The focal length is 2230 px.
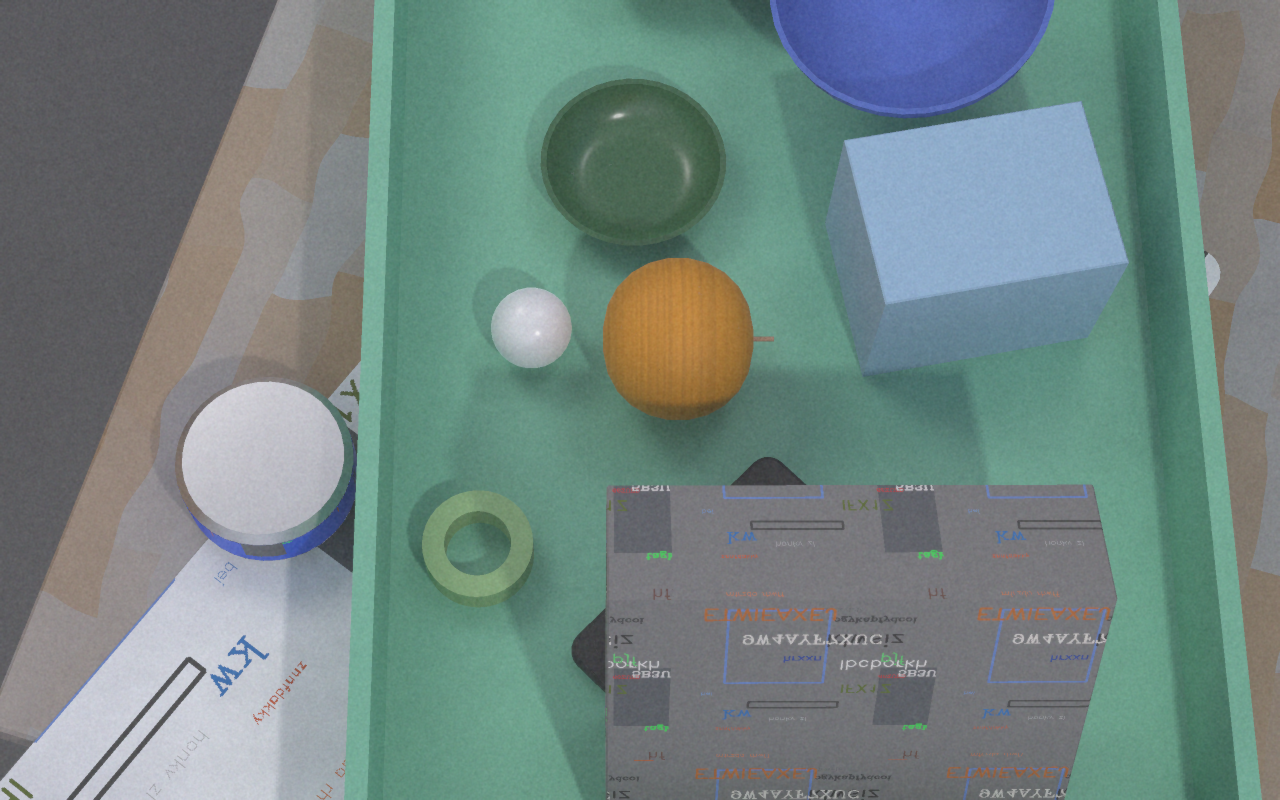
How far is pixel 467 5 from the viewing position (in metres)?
1.19

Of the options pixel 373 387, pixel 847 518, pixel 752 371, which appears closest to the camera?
pixel 847 518

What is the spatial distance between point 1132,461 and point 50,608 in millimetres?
533

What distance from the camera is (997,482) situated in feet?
3.60

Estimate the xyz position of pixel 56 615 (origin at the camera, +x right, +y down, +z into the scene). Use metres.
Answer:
(-0.280, 0.103, 1.069)

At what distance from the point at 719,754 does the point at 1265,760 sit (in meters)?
0.28

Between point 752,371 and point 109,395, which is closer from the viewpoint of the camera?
point 752,371

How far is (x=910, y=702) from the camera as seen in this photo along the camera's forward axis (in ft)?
3.11

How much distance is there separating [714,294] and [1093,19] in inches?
11.56

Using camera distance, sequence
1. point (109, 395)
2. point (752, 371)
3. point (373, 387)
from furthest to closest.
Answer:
point (109, 395), point (752, 371), point (373, 387)

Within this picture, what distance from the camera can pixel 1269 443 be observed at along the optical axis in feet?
3.65

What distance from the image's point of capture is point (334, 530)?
1079mm

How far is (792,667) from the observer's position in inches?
36.57

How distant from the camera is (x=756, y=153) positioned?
1159 millimetres

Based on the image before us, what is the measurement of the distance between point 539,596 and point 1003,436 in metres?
0.24

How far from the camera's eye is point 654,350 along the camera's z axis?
1.04 meters

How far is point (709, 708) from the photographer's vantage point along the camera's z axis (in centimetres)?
94.8

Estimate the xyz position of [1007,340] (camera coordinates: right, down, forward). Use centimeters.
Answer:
(18.2, -3.0, 110.6)

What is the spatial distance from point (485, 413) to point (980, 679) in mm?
299

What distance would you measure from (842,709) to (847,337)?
239 mm

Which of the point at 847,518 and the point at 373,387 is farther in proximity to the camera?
the point at 373,387

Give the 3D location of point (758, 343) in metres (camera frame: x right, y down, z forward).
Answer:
(0.060, -0.028, 1.122)

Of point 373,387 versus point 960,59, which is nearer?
point 373,387
